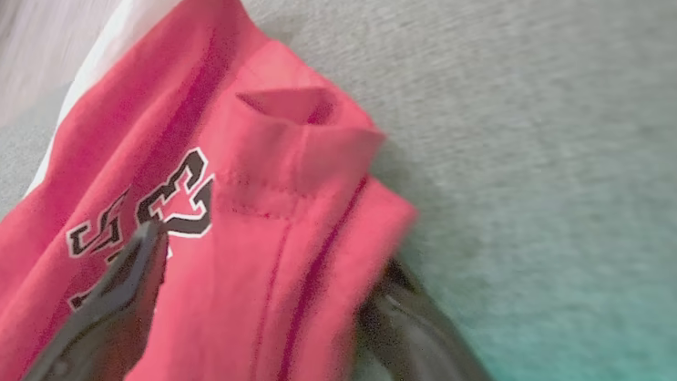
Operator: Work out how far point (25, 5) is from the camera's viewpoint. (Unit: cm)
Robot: 154.1
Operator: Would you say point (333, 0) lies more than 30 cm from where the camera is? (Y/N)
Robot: N
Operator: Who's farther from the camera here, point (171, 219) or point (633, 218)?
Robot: point (171, 219)
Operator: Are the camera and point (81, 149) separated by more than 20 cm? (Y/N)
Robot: N
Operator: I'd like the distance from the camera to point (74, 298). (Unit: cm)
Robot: 12.1
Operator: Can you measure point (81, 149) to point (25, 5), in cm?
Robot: 193.6
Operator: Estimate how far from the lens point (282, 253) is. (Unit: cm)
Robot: 9.4
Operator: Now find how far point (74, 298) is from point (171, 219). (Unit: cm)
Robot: 3.8
